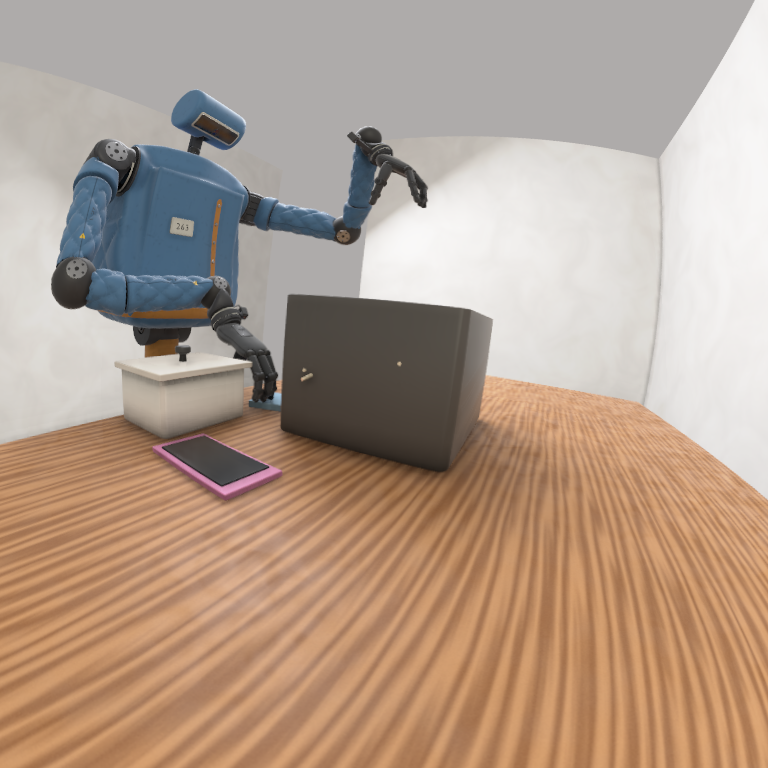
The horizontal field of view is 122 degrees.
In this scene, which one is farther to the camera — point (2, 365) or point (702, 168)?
point (2, 365)

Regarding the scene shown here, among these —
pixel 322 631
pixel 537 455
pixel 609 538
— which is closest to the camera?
pixel 322 631

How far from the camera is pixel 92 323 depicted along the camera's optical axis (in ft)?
6.742

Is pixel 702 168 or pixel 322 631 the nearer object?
pixel 322 631

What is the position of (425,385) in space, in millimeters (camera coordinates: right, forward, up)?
(53, 460, -2)

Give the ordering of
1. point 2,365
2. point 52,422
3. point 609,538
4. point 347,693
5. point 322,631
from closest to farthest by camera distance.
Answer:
1. point 347,693
2. point 322,631
3. point 609,538
4. point 2,365
5. point 52,422

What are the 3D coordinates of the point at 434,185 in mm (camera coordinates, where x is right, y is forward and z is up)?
(424, 2691, 1668)

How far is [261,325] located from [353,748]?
4172 millimetres

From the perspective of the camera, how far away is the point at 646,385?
7.459ft

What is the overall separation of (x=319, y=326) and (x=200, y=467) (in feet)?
0.835

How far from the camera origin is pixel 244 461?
412 millimetres

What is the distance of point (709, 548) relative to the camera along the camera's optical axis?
26.7 centimetres

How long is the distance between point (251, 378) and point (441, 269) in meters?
2.459

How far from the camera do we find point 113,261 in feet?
1.954

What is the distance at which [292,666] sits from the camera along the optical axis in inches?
6.39

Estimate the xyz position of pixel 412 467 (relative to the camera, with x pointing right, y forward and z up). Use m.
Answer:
(0.039, 0.484, -0.115)

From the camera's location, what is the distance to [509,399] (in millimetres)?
1022

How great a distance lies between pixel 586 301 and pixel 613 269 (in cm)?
34.8

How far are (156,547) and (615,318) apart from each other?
9.562 feet

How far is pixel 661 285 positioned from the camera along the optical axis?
6.903 feet

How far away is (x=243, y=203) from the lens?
894 millimetres

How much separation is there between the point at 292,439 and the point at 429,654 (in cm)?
40.3
